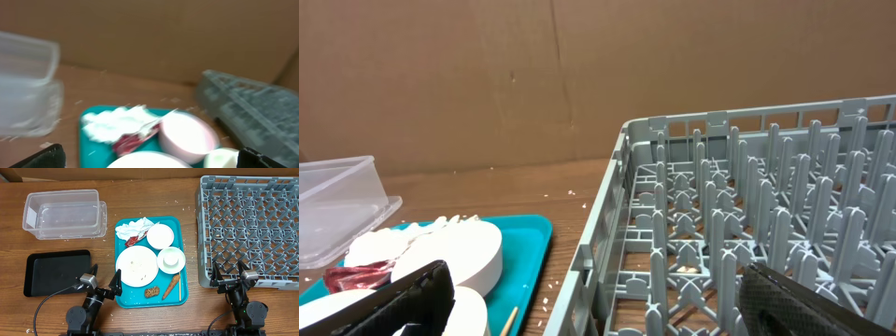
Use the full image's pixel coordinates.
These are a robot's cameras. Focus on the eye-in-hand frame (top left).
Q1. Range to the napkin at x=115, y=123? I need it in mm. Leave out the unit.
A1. 345

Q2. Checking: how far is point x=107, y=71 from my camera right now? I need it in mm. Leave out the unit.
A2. 618

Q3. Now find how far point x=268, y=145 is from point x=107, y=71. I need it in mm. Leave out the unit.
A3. 498

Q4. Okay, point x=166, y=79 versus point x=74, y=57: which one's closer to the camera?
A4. point x=74, y=57

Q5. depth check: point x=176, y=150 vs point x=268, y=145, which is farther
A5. point x=268, y=145

